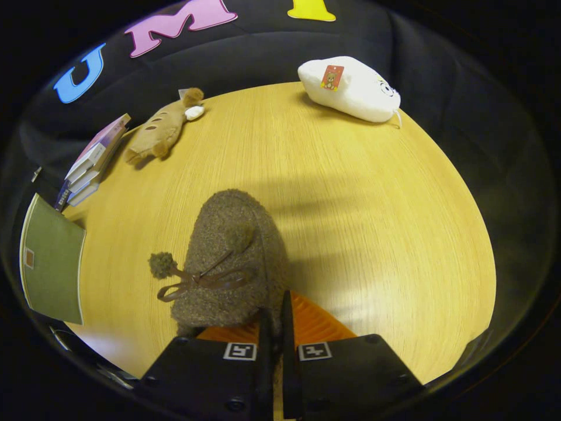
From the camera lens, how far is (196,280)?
0.112 meters

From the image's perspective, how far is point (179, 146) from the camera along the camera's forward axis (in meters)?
0.334

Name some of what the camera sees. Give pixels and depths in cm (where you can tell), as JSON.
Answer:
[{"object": "white plush toy", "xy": [350, 88], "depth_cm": 21.5}, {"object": "tan plush animal", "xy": [160, 131], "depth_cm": 29.0}, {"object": "green book", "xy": [53, 263]}, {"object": "fuzzy grey-brown shoe", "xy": [227, 257], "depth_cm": 12.5}, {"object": "wooden table", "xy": [379, 234], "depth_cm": 17.5}]

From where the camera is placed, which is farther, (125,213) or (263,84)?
(263,84)

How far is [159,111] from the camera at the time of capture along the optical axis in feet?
1.074

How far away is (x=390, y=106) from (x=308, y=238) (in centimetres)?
27.1

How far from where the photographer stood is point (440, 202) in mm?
176

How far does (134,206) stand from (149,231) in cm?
8.9

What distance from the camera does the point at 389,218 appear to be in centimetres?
18.2

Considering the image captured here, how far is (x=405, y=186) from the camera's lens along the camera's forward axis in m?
0.198

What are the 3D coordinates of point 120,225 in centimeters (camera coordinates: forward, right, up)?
(25.3, -28.4, -2.8)

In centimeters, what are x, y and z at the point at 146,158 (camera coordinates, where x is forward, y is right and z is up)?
(34.1, -29.9, 13.8)

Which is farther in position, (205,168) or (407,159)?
(205,168)

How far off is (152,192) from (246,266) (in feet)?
0.864

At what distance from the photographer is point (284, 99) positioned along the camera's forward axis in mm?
366

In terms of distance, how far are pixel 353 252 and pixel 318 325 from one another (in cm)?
10.3

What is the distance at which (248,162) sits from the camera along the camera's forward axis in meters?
0.265

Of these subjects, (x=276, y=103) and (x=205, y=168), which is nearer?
(x=205, y=168)
